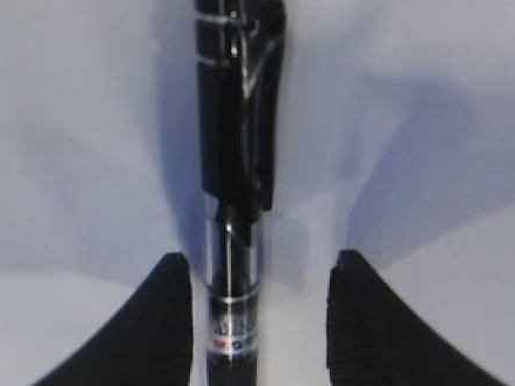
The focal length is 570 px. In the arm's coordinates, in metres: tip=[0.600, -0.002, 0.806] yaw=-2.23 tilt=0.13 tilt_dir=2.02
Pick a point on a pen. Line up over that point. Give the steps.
Pen: at (235, 158)
Going straight down, the gripper lands at: (257, 267)
Error right in the picture ≈ -0.005 m
Error up in the picture ≈ 0.026 m
Picture right, in the arm's axes = (cos(yaw), sin(yaw)) = (cos(-2.23), sin(-2.23)) = (-0.612, -0.790)
Picture up, in the arm's axes = (-sin(yaw), cos(yaw)) = (0.790, -0.612)
Move = error right × picture right + error up × picture up = -0.005 × (-0.612, -0.790) + 0.026 × (0.790, -0.612) = (0.024, -0.012) m
Target = tip + move = (0.600, -0.002) + (0.024, -0.012) = (0.624, -0.014) m
Length of the move = √(0.024² + (-0.012)²) = 0.027 m
Already lined up (within 0.02 m)? 0.027 ≥ 0.02, so no
